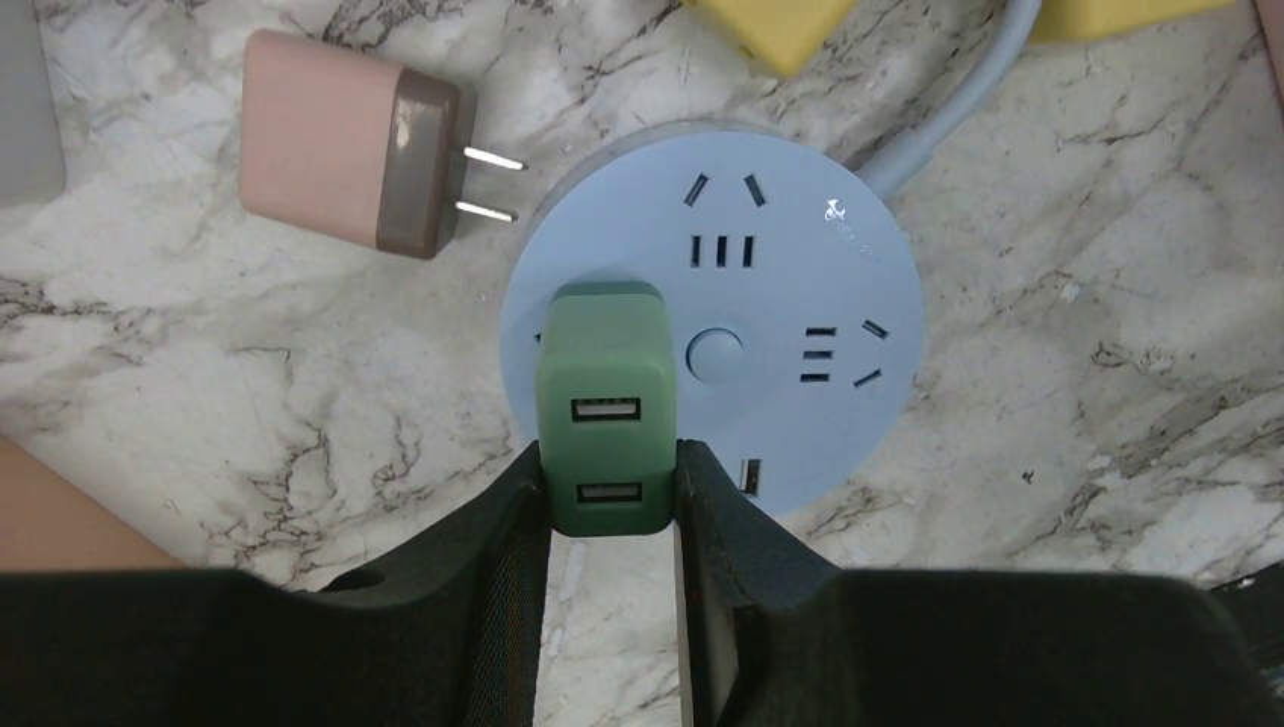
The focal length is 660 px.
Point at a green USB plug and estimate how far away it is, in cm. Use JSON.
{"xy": [606, 391], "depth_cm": 11.8}
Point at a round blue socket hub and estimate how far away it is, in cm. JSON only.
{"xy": [772, 341], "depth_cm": 16.3}
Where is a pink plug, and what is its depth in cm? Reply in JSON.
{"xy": [349, 159], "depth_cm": 14.2}
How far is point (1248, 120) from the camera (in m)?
0.18
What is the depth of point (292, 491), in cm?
20.5
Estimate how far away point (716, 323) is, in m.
0.16
